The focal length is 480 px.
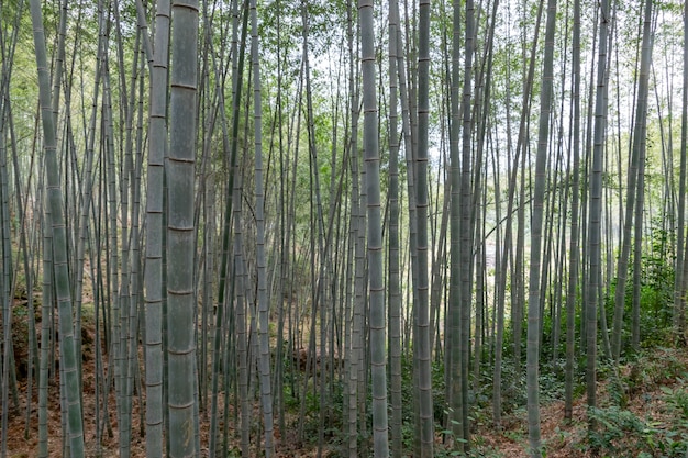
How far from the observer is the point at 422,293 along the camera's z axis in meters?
1.79

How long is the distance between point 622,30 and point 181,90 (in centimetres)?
587

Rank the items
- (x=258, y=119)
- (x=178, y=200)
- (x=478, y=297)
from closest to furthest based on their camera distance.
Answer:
1. (x=178, y=200)
2. (x=258, y=119)
3. (x=478, y=297)

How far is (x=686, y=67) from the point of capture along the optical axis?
4.17m

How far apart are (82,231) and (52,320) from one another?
8.75 feet

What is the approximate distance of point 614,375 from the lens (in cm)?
384

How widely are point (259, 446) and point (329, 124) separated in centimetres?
472

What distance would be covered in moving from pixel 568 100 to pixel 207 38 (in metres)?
6.11

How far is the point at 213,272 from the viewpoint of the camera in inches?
212

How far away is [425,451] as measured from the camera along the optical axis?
1952mm

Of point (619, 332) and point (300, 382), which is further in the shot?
point (300, 382)

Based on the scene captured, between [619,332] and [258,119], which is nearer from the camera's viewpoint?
[258,119]

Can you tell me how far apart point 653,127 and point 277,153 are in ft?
23.8

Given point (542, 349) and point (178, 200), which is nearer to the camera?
point (178, 200)

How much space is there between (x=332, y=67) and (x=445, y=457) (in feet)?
12.8

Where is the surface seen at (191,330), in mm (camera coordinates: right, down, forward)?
(-337, 224, 1052)

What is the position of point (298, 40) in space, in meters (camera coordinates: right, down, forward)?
(-0.44, -1.84, 4.64)

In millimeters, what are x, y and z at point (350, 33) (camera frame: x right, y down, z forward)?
(40, -1310, 3186)

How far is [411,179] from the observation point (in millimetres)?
2713

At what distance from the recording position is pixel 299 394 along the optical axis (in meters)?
5.55

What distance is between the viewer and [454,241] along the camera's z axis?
97.7 inches

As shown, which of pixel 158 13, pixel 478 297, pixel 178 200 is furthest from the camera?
pixel 478 297

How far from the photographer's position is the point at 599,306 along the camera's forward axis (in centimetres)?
540
